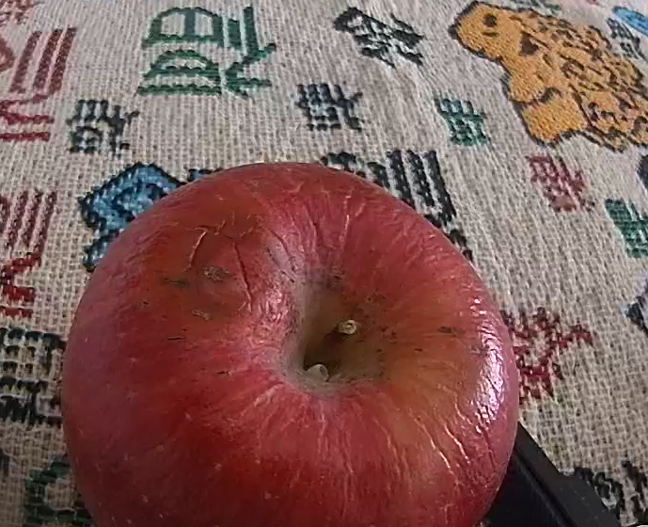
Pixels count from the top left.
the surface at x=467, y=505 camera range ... 6.9 centimetres
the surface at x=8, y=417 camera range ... 10.5 centimetres
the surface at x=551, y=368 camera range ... 13.2 centimetres
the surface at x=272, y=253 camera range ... 7.0 centimetres
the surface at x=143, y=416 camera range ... 6.0 centimetres
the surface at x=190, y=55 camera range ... 18.1 centimetres
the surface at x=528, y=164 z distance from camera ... 17.3 centimetres
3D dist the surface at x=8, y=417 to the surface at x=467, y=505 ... 9.1 centimetres
